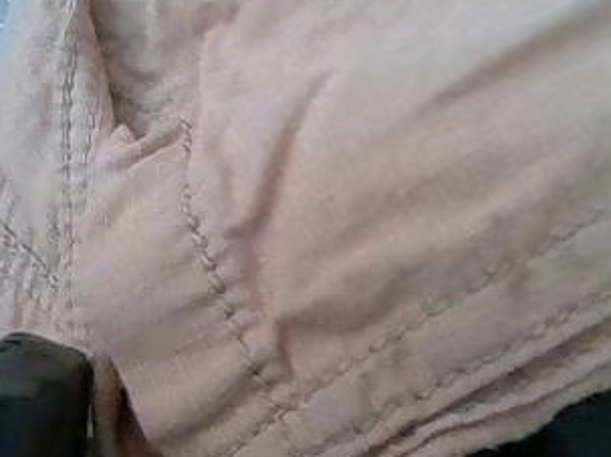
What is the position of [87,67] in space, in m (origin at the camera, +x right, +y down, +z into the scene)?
(-0.030, -0.022, 0.112)

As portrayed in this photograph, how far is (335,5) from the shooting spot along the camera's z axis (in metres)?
0.092

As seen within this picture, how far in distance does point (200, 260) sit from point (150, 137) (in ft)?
0.068

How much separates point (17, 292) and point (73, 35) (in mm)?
44

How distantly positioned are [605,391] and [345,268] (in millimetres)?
25

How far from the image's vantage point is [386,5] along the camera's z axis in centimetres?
8.8

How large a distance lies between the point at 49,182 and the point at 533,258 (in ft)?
0.243

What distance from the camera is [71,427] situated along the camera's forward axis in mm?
74

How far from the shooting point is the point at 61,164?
0.115 metres

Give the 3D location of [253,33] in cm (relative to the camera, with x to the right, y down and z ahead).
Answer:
(-0.6, -2.2, 9.7)

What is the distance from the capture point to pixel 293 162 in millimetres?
82

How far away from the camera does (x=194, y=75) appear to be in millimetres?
102

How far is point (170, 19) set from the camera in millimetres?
108

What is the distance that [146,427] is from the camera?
0.264 ft

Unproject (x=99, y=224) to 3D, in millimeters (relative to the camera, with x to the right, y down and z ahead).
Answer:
(-24, -1, 93)

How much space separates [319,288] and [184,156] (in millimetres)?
25

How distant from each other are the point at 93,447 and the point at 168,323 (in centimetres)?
1.9

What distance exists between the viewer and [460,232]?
0.073 metres
